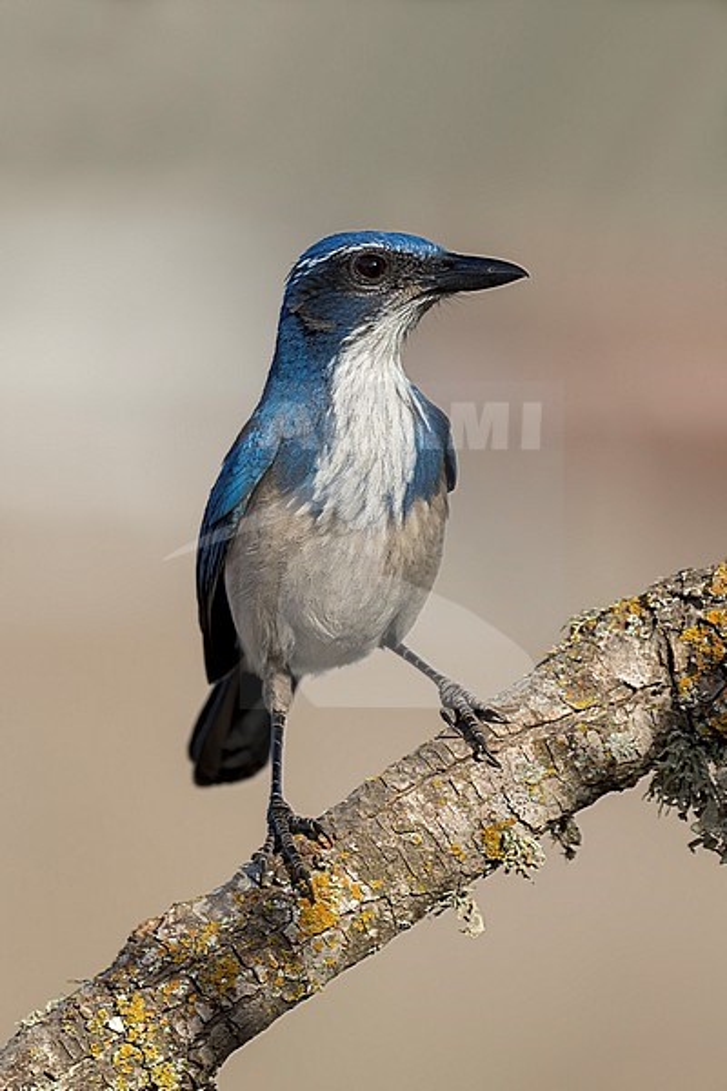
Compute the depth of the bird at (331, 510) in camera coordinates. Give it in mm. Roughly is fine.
554mm
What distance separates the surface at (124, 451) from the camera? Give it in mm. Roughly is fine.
620mm
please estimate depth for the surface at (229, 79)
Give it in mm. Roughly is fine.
636mm
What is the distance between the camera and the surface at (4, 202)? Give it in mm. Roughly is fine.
658mm
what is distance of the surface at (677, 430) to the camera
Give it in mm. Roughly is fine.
657mm
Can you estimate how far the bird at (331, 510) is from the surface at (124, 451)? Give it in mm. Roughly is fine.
88mm
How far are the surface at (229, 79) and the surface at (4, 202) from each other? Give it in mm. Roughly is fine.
76mm
